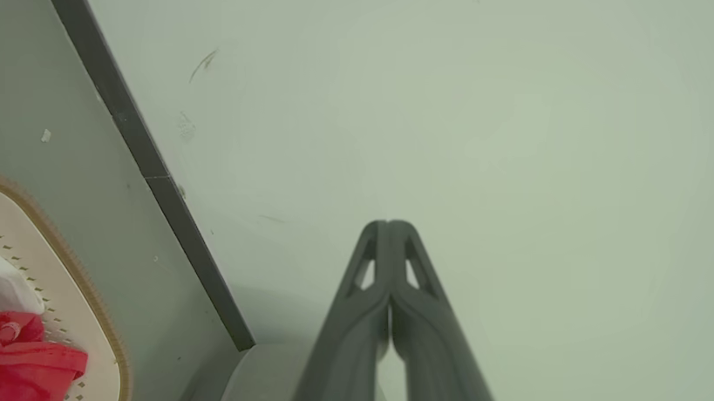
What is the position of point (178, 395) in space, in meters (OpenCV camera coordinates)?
(-0.285, 0.311, 0.717)

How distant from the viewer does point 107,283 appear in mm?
595

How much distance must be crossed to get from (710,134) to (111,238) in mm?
790

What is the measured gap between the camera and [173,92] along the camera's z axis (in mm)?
579

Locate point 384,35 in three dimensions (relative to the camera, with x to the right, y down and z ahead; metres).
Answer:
(0.031, -0.193, 0.486)

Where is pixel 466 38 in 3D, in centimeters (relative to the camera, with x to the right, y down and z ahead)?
(12.6, -18.6, 47.1)

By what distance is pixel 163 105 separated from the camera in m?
0.592

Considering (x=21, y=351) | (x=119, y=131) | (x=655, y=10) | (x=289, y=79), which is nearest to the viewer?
(x=21, y=351)

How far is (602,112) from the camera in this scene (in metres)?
0.489

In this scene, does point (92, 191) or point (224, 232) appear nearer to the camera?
point (92, 191)

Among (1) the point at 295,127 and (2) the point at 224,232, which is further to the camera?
(2) the point at 224,232

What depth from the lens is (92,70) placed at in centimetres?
57.1

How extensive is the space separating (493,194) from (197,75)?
427mm

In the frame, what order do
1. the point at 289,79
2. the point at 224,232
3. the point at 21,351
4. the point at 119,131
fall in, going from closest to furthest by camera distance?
1. the point at 21,351
2. the point at 289,79
3. the point at 119,131
4. the point at 224,232

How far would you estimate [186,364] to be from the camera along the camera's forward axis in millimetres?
738

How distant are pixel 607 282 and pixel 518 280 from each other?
5.35 inches

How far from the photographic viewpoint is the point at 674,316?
649mm

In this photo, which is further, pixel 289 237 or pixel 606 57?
pixel 289 237

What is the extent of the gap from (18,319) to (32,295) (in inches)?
0.91

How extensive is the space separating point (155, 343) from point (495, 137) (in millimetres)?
583

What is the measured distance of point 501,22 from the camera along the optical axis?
453mm

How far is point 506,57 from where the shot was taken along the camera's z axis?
0.474 meters

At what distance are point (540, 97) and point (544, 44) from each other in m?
0.064
